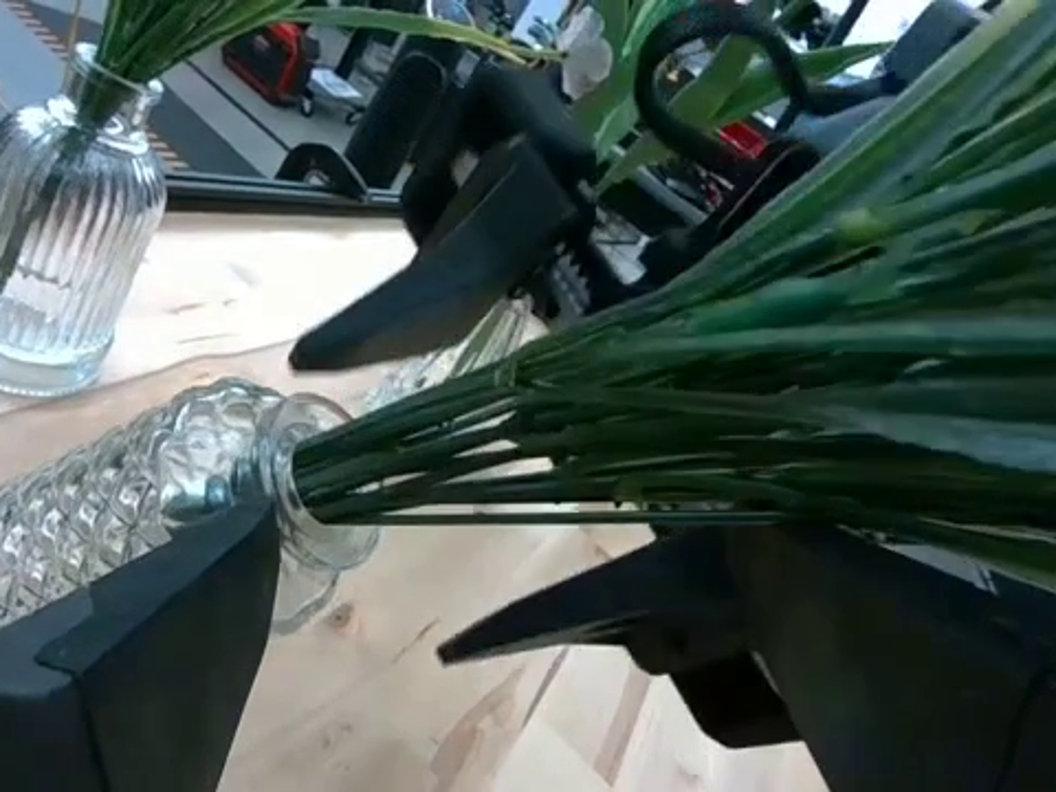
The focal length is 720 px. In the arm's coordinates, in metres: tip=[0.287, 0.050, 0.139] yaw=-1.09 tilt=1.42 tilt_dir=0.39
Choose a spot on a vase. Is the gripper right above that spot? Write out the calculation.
Vase: pixel (69, 188)
Going straight down, the gripper lands at: (510, 526)
Gap right in the picture ~ -0.128 m
Gap up in the picture ~ 0.168 m
Picture right, in the arm's axes = (cos(yaw), sin(yaw)) = (cos(-1.09), sin(-1.09)) = (0.462, -0.887)
Picture up, in the arm's axes = (-sin(yaw), cos(yaw)) = (0.887, 0.462)
Move = gap right * picture right + gap up * picture up = -0.128 * (0.462, -0.887) + 0.168 * (0.887, 0.462) = (0.090, 0.191) m
Goal = tip + move = (0.287, 0.050) + (0.090, 0.191) = (0.377, 0.241) m
Length of the move = sqrt(0.090**2 + 0.191**2) = 0.211 m
Lined up (within 0.02 m)? 0.211 >= 0.02, so no
